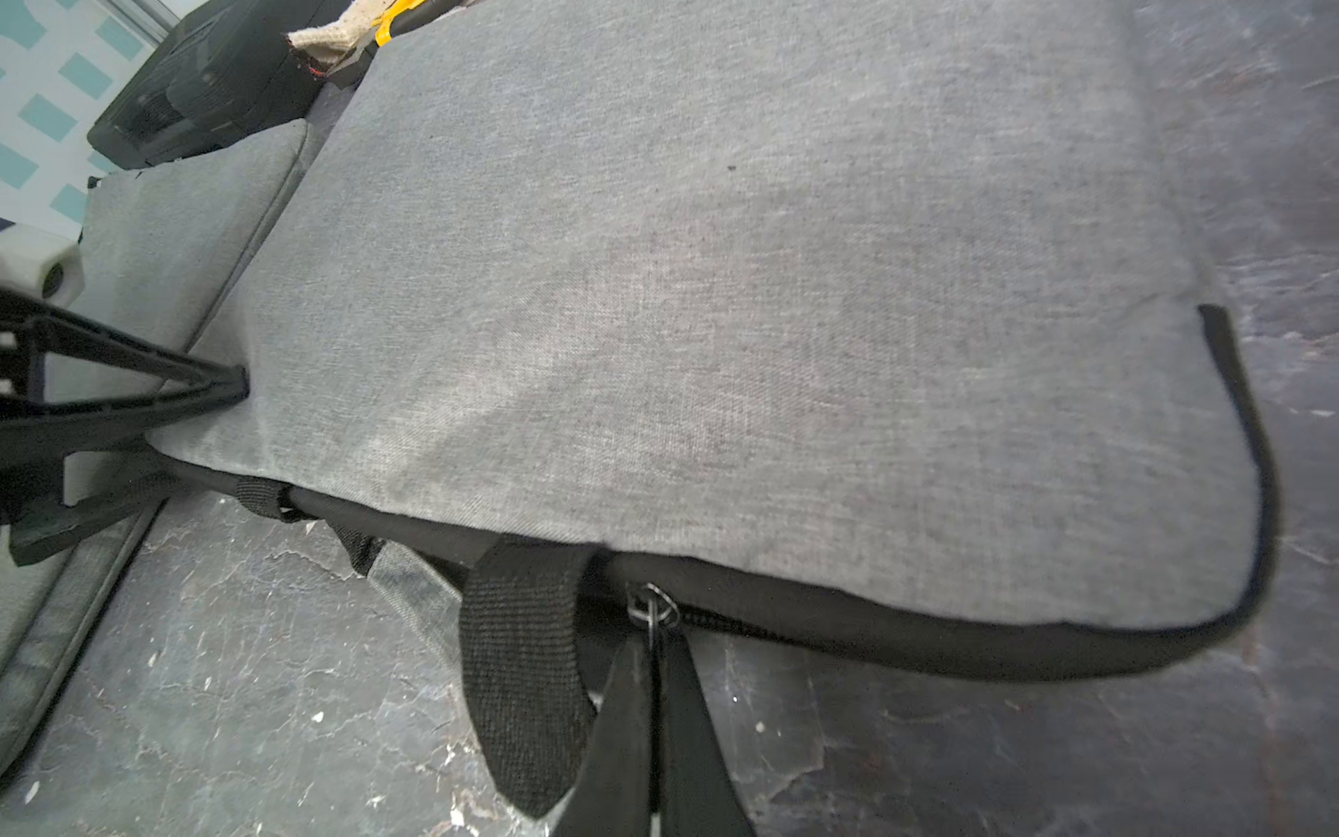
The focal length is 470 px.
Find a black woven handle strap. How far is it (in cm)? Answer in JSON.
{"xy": [521, 674], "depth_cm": 9.9}
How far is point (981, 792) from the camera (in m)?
0.101
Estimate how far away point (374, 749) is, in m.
0.158
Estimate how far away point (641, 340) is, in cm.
12.3
